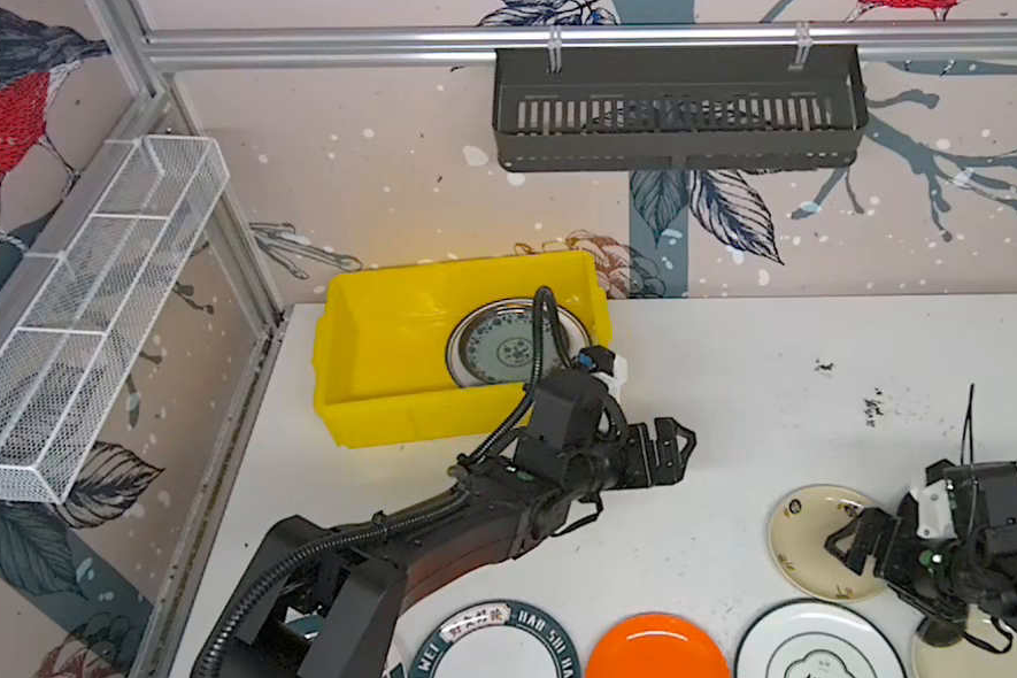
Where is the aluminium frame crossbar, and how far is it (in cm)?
(177, 49), 95.9 cm
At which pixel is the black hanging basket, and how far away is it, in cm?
(551, 116), 96.8 cm
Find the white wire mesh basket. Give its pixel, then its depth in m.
(98, 283), 0.838 m
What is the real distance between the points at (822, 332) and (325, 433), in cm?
69.8
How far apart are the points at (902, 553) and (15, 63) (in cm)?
97.6
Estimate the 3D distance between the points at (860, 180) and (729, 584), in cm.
58.2
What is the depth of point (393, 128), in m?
1.084
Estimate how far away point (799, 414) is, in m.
1.136
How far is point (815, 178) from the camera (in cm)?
114.7
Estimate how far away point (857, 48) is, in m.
0.937
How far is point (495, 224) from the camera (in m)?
1.203
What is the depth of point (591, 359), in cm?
85.5
